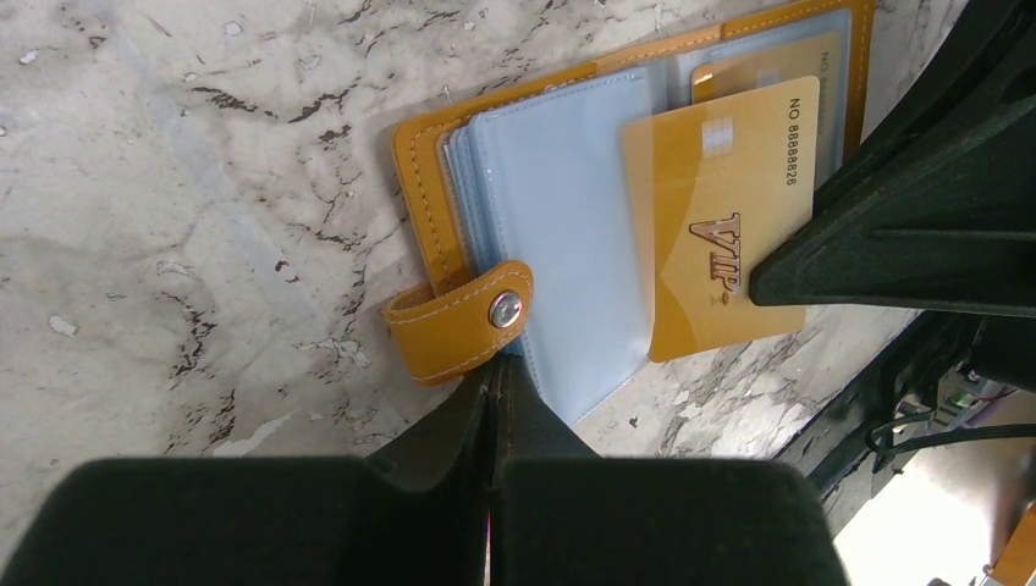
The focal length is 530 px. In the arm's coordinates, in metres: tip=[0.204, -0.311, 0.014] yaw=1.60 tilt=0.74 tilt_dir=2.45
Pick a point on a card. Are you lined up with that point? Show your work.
Card: pixel (721, 155)
Spot straight below the gripper: (488, 358)
Gap right in the image: about 0.064 m
Gap up in the image: about 0.056 m
Image right, in the arm's axes = (cos(yaw), sin(yaw)) = (cos(1.60), sin(1.60)) = (-0.029, 1.000)
Image up, in the arm's axes = (-sin(yaw), cos(yaw)) = (-1.000, -0.029)
Move = gap right * image right + gap up * image up = 0.064 * (-0.029, 1.000) + 0.056 * (-1.000, -0.029) = (-0.058, 0.062) m
New position = tip + move = (0.204, -0.311) + (-0.058, 0.062) = (0.146, -0.249) m
Distance to move = sqrt((-0.058)^2 + 0.062^2) = 0.085 m
Lined up (within 0.02 m)? 0.085 >= 0.02, so no
